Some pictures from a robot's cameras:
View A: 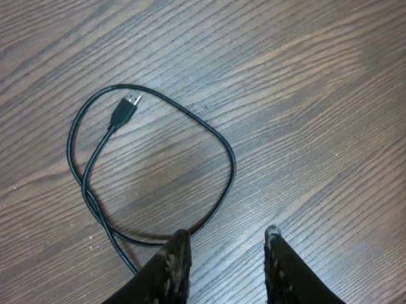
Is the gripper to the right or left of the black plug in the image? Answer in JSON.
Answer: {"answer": "right"}
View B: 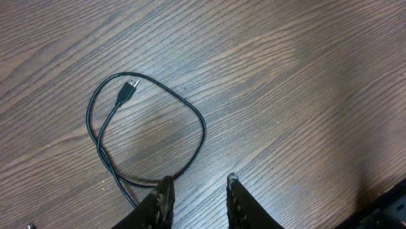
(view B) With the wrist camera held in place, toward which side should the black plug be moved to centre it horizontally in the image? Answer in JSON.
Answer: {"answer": "right"}
